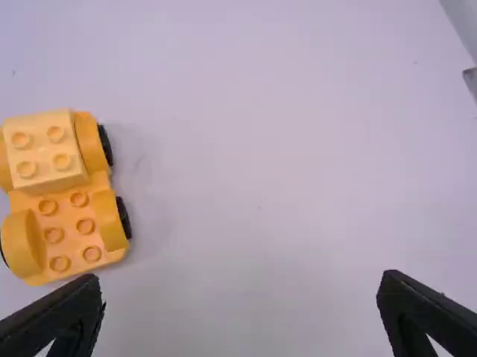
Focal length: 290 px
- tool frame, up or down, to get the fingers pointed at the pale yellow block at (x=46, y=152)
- Up
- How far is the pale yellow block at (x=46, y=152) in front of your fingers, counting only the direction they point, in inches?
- 2.8 inches
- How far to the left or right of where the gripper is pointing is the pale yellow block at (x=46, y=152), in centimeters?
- Left: 10.1 centimeters
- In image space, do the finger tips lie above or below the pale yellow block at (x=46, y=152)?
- Below
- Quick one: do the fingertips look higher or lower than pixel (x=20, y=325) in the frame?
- Higher
